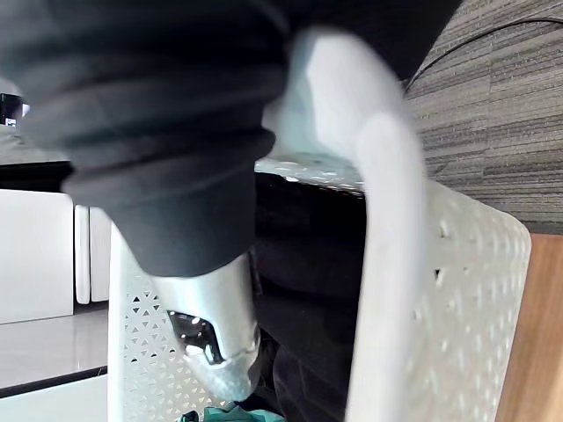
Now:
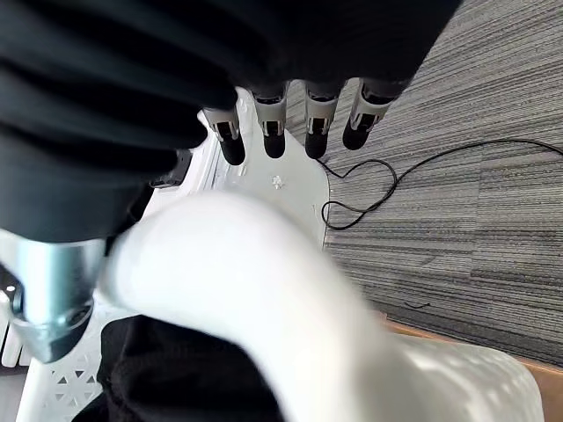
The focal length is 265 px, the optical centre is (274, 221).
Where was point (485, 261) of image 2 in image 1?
[497, 157]
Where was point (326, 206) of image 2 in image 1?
hidden
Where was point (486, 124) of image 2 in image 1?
[495, 8]
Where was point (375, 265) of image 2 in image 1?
hidden
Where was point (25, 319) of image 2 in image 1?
moved
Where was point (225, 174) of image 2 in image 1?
hidden
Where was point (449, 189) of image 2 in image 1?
[460, 89]
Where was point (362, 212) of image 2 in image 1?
hidden
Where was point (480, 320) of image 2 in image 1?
hidden
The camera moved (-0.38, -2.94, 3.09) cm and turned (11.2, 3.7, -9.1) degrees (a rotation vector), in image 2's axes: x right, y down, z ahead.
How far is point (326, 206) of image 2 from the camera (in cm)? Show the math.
Match in image 1: hidden, so can't triangulate
Depth: about 82.2 cm
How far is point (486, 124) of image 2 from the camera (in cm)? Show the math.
Match in image 1: (495, 8)
Lens distortion: too large to triangulate
Depth: about 55.1 cm
